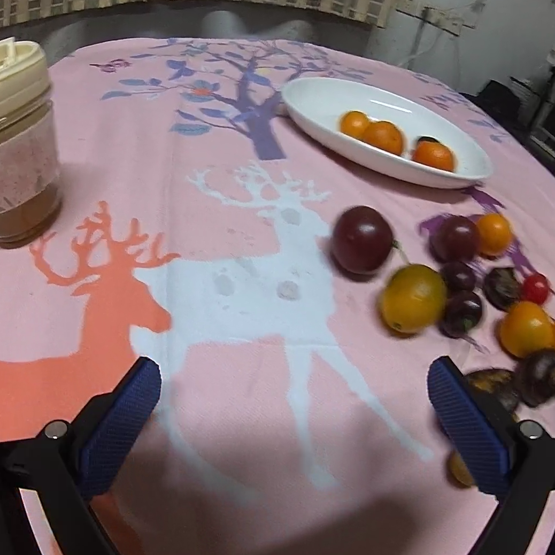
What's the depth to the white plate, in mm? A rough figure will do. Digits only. 371
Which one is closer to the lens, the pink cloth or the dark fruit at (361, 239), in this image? pink cloth
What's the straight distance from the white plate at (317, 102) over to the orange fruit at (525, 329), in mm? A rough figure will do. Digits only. 339
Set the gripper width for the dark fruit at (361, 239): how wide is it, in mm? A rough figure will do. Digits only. 36
